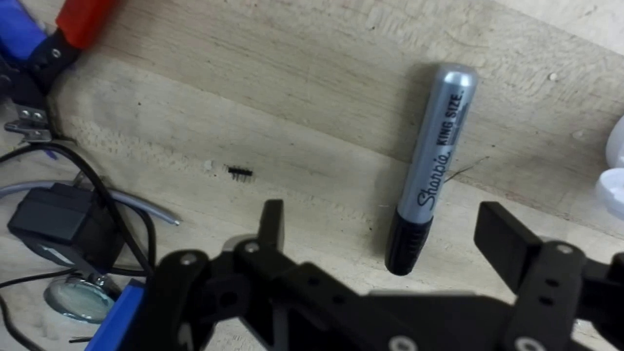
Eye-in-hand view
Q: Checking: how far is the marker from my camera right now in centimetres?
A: 18.8
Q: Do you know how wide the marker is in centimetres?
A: 1.8
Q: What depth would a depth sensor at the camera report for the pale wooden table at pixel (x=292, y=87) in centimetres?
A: 19.4
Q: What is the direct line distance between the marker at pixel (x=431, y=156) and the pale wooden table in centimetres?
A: 8.3
